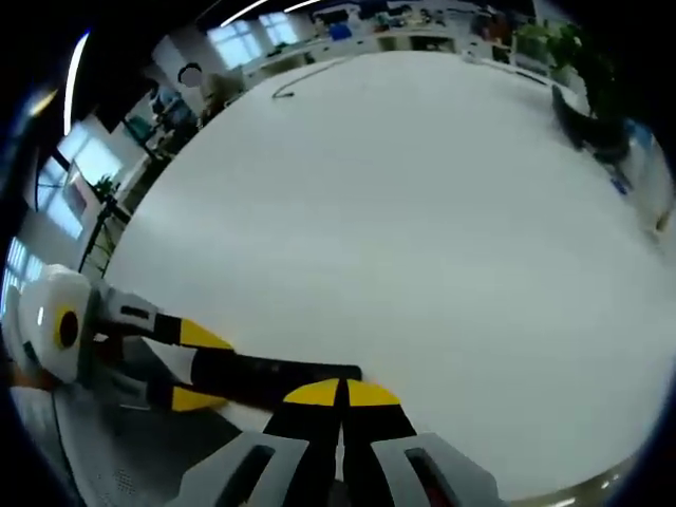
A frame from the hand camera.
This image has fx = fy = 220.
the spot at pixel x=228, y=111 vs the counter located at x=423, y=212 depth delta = 45 cm
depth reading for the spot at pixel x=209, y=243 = 25 cm
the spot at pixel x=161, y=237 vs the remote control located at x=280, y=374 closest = The remote control located at x=280, y=374
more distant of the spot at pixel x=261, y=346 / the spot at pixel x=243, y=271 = The spot at pixel x=243, y=271
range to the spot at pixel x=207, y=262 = 23 cm
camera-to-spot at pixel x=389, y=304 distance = 15 cm
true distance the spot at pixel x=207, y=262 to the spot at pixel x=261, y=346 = 13 cm
